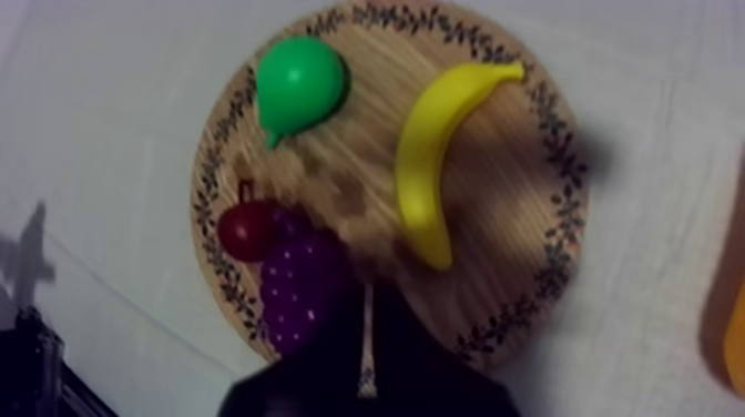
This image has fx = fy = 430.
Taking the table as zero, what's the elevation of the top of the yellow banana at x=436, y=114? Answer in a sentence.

Its top is 4 cm up.

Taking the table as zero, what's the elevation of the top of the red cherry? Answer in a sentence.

Its top is 5 cm up.

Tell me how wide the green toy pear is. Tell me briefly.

7 cm wide.

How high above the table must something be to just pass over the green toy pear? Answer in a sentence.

Its top is 6 cm up.

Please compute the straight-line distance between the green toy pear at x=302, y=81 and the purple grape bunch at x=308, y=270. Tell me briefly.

Straight line: 12 cm.

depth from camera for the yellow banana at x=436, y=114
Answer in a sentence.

It's 26 cm away.

